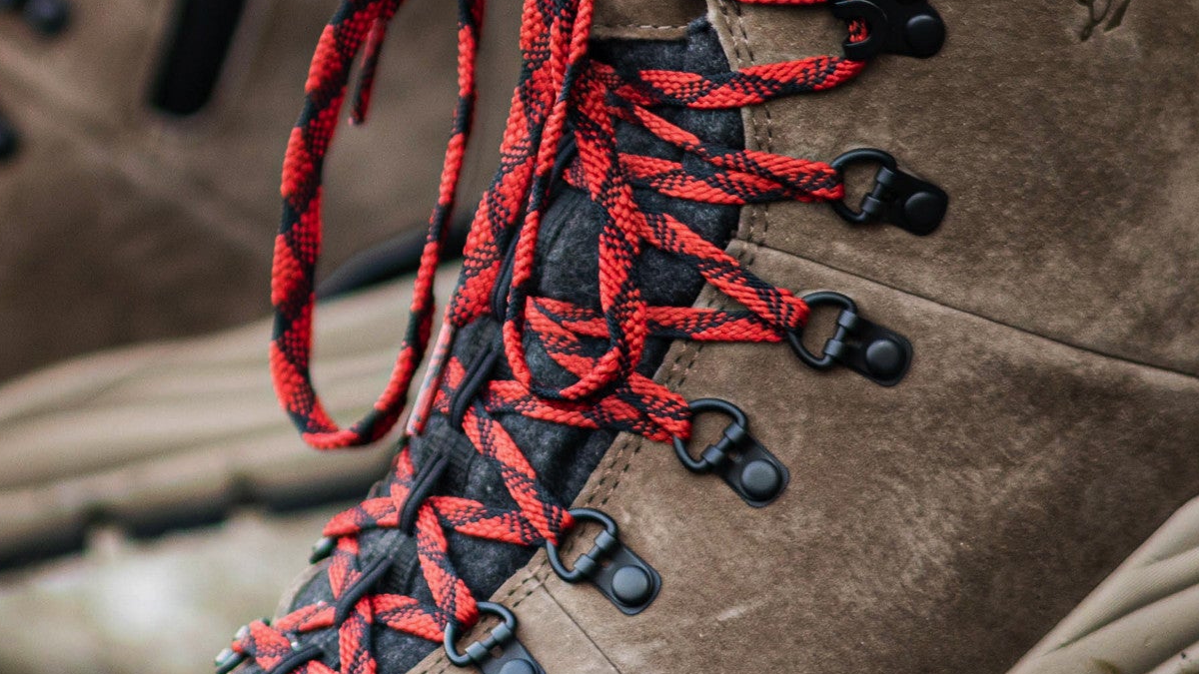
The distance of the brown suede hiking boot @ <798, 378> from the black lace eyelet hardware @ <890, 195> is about 36 millimeters.
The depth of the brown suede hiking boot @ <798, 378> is 507 millimeters.
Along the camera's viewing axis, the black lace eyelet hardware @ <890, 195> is 504 millimeters out.
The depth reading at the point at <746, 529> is 507 millimeters.
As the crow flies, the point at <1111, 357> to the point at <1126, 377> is 5 millimeters.
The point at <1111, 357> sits 517 millimeters from the camera.
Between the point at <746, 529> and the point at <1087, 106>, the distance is 98 millimeters.
